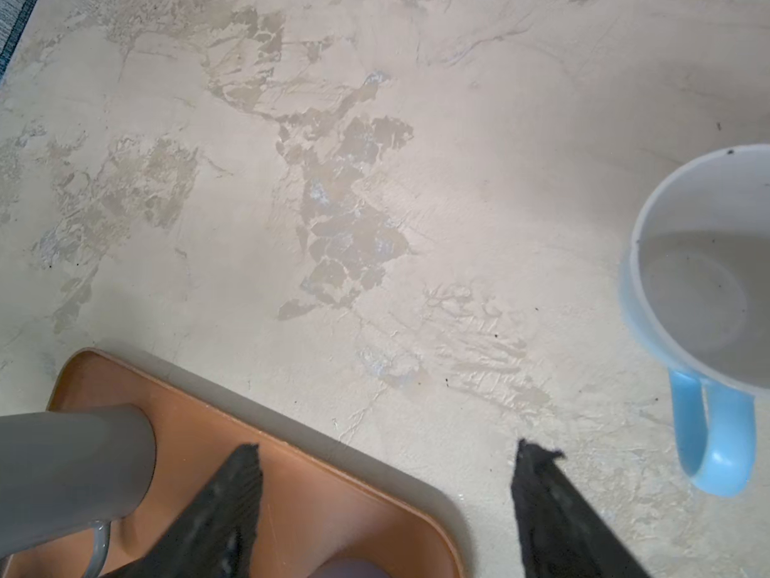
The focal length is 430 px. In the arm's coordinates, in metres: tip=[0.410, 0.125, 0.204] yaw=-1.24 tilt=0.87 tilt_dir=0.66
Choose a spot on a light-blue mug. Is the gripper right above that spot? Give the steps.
Light-blue mug: at (739, 314)
Where the gripper would land: (493, 422)
Offset right in the image: about 0.134 m
Offset up in the image: about 0.050 m
Image right, in the arm's axes = (cos(yaw), sin(yaw)) = (cos(-1.24), sin(-1.24)) = (0.325, -0.946)
Image up, in the arm's axes = (-sin(yaw), cos(yaw)) = (0.946, 0.325)
Move = offset right * image right + offset up * image up = 0.134 * (0.325, -0.946) + 0.050 * (0.946, 0.325) = (0.091, -0.111) m
Target = tip + move = (0.410, 0.125) + (0.091, -0.111) = (0.501, 0.014) m
Distance to move = sqrt(0.091^2 + (-0.111)^2) = 0.144 m
Lined up (within 0.02 m)? 0.144 >= 0.02, so no
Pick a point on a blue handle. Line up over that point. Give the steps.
Blue handle: at (714, 443)
Where the gripper would land: (493, 422)
Offset right in the image: about 0.088 m
Offset up in the image: about 0.000 m
Image right, in the arm's axes = (cos(yaw), sin(yaw)) = (cos(-1.24), sin(-1.24)) = (0.325, -0.946)
Image up, in the arm's axes = (-sin(yaw), cos(yaw)) = (0.946, 0.325)
Move = offset right * image right + offset up * image up = 0.088 * (0.325, -0.946) + 0.000 * (0.946, 0.325) = (0.029, -0.083) m
Target = tip + move = (0.410, 0.125) + (0.029, -0.083) = (0.439, 0.042) m
Distance to move = sqrt(0.029^2 + (-0.083)^2) = 0.088 m
Lined up to begin with (within 0.02 m)? 0.088 >= 0.02, so no
